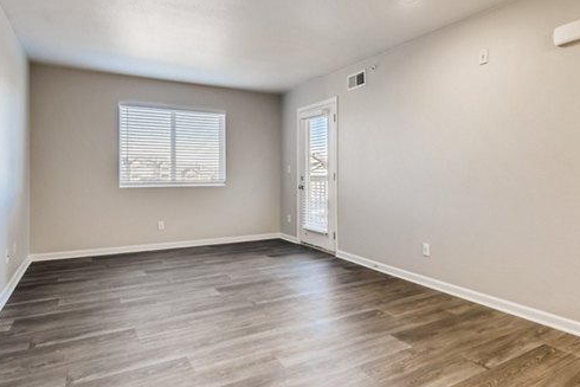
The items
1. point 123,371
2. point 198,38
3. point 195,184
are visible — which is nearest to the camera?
point 123,371

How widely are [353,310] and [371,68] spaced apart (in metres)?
2.81

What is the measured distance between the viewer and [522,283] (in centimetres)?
292

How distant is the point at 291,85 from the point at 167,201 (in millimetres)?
2624

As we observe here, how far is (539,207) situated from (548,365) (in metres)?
1.14

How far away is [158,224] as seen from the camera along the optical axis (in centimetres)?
569

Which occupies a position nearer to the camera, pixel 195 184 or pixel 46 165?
pixel 46 165

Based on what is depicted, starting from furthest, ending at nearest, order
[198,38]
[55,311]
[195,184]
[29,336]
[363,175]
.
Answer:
[195,184] → [363,175] → [198,38] → [55,311] → [29,336]

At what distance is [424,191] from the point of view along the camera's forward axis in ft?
12.3

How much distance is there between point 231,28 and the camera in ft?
11.7

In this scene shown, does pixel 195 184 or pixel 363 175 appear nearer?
pixel 363 175

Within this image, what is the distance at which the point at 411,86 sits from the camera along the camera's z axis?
386 centimetres

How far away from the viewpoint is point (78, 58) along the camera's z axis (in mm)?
4560

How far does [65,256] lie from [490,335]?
16.6 feet

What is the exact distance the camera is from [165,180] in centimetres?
572

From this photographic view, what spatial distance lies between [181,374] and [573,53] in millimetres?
3297

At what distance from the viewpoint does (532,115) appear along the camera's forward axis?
279cm

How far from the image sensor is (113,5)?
3.09 meters

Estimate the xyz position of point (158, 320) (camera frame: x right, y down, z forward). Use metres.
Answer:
(-1.01, 0.97, 2.99)

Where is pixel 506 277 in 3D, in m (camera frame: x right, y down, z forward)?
(1.77, 0.69, 3.05)

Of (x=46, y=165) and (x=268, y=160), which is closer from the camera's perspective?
(x=46, y=165)

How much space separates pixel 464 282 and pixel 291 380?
2064mm

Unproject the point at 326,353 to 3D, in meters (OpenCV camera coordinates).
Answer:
(0.23, 1.00, 2.39)
